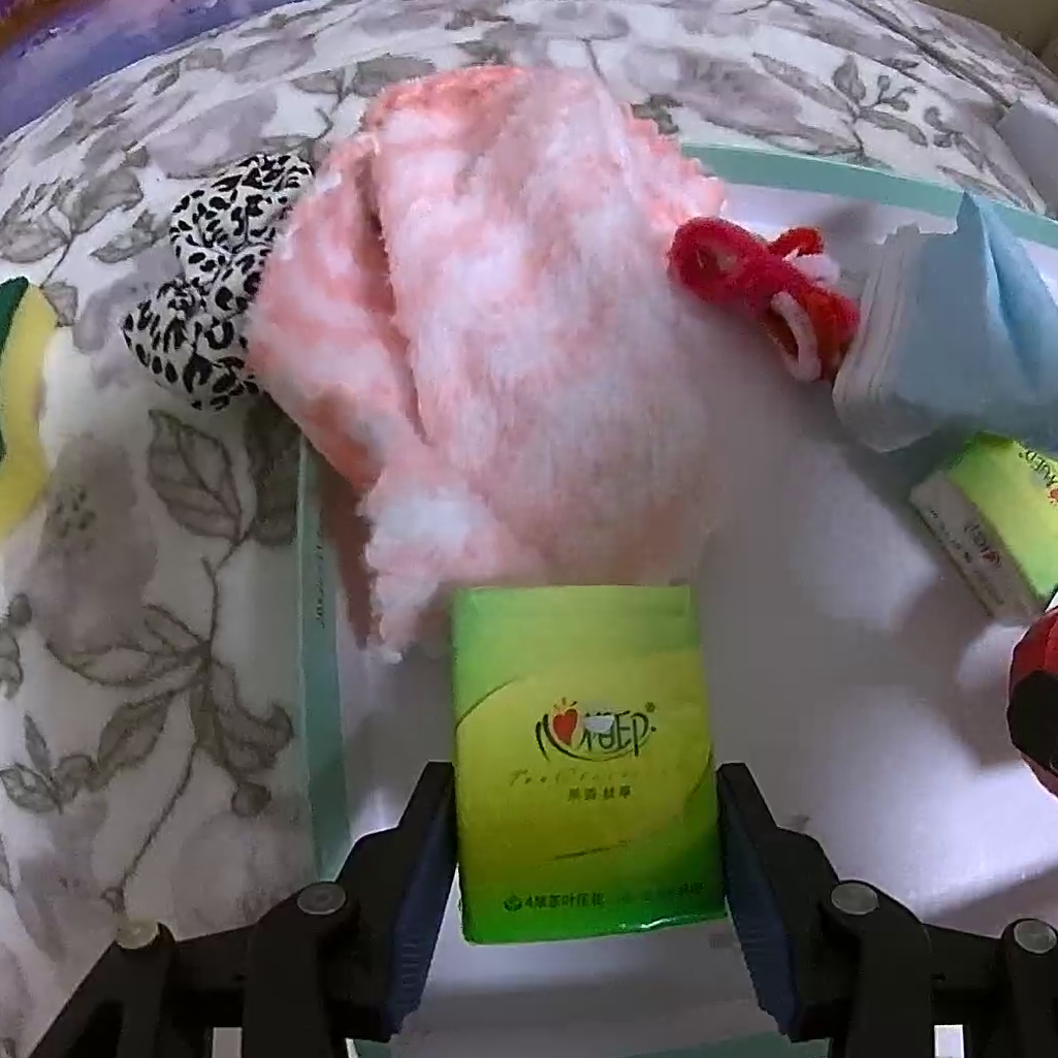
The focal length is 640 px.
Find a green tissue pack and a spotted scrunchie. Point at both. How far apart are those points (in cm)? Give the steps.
Green tissue pack: pixel (586, 772), depth ~ 10.2 cm
Spotted scrunchie: pixel (185, 334), depth ~ 11.3 cm
Gap in the image plane ~ 12.8 cm
Depth gap = 11.3 - 10.2 = 1.1 cm
Straight-line distance = sqrt(gap in the image plane**2 + depth gap**2) = sqrt(12.8**2 + 1.1**2) = 12.8 cm
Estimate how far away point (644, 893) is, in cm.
9.8
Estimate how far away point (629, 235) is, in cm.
11.4
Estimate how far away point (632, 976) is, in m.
0.133
